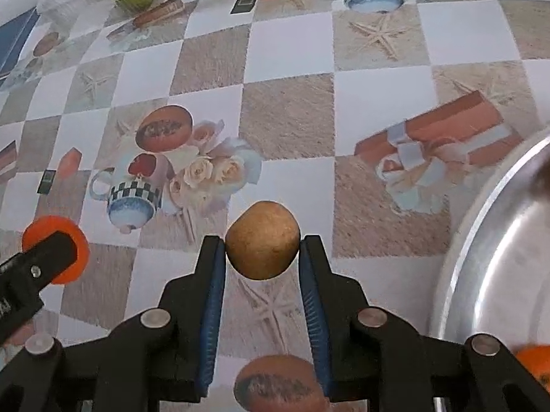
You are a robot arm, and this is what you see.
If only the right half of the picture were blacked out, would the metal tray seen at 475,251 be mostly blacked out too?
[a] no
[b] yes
b

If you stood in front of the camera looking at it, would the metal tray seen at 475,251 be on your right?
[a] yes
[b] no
b

